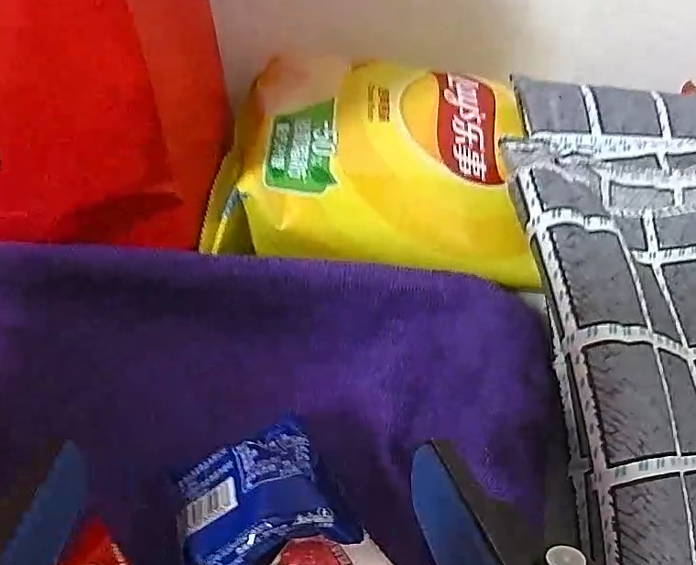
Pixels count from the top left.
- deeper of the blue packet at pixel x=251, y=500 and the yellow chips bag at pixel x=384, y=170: the yellow chips bag
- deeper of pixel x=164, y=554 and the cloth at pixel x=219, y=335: the cloth at pixel x=219, y=335
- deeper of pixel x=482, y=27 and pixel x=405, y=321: pixel x=482, y=27
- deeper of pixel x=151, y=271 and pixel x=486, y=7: pixel x=486, y=7
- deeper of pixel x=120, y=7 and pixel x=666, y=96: pixel x=666, y=96
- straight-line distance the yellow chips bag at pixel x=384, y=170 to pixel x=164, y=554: 0.166 m
